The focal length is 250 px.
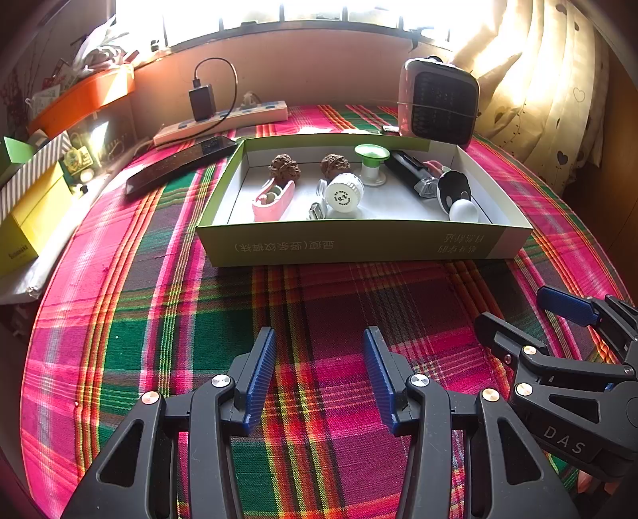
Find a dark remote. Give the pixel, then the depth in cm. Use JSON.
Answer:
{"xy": [180, 166], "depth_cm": 24.6}

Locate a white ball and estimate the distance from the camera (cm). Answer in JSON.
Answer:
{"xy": [463, 210], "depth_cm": 16.5}

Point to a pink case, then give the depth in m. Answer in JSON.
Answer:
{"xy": [273, 200], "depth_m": 0.186}

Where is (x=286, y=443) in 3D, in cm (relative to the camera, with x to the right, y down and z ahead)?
(-1.5, 7.9, 9.2)

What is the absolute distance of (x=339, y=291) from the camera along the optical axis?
146 mm

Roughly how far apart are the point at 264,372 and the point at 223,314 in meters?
0.058

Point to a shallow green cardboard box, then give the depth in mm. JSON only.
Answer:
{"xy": [359, 244], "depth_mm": 143}

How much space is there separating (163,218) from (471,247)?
264mm

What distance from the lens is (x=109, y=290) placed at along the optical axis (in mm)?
145

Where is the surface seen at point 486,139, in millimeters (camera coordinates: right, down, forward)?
(368, -290, 389)

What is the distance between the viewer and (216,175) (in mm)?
242

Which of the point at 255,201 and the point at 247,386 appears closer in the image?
the point at 247,386

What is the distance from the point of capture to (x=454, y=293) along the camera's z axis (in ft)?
0.470

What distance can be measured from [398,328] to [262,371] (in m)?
0.079

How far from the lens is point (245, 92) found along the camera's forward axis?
431 mm

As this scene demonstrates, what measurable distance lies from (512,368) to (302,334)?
0.113 metres

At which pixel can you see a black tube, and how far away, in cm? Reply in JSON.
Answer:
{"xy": [411, 174], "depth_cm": 20.4}

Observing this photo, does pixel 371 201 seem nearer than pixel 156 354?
No

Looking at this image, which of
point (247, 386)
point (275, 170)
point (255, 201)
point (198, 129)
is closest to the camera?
point (247, 386)

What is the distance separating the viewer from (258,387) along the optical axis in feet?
0.269

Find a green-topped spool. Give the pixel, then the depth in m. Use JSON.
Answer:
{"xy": [372, 164], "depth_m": 0.205}

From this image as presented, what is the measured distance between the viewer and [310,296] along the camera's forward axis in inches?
5.67

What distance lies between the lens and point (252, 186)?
218 mm
